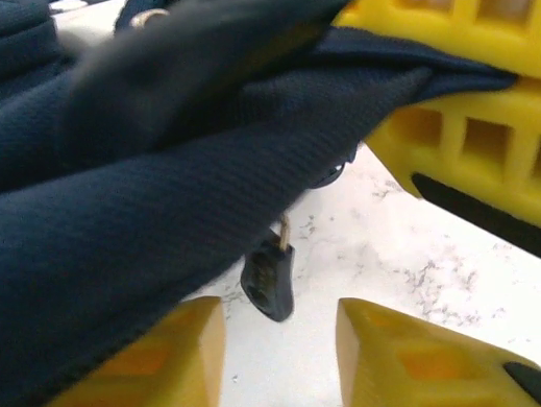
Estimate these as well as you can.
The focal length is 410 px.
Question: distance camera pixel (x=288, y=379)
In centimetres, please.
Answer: I'd say 21.7 cm.

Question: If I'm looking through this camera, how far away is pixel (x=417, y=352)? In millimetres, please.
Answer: About 71 mm from the camera.

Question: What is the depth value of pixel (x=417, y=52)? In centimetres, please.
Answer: Approximately 6.0 cm.

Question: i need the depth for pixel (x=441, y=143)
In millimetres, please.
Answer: About 68 mm from the camera.

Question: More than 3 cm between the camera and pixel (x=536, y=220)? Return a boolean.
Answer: True

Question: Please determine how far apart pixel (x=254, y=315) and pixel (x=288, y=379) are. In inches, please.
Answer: Looks like 1.5 in.

